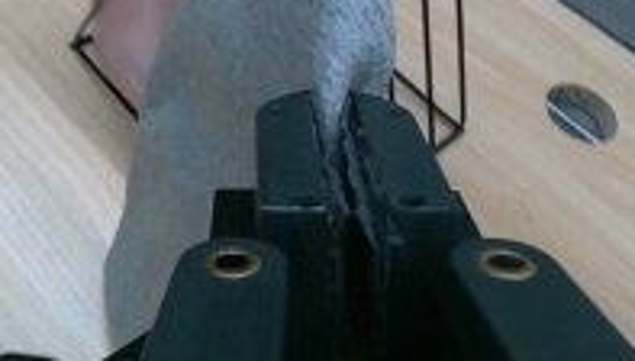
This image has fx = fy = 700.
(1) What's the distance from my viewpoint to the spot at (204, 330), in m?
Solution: I'd estimate 0.061 m.
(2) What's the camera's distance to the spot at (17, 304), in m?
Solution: Somewhere near 0.327 m.
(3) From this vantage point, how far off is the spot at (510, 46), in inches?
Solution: Estimated at 19.6 in.
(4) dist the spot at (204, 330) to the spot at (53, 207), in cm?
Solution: ~32.1 cm
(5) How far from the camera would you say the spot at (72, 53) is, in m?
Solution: Roughly 0.411 m.
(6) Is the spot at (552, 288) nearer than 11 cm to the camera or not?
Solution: yes
